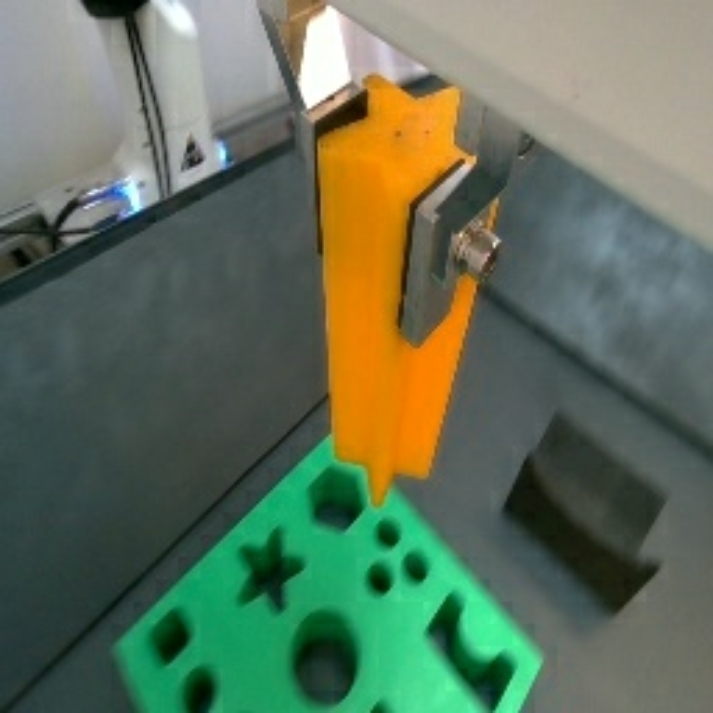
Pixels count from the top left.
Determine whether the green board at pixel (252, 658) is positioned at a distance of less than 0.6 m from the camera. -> Yep.
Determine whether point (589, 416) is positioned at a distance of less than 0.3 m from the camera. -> Nope.
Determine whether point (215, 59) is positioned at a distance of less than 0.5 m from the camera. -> Nope.
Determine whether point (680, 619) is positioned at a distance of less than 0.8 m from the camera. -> Yep.
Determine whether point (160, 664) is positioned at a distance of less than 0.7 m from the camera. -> Yep.
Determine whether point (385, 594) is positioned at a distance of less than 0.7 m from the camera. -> Yep.
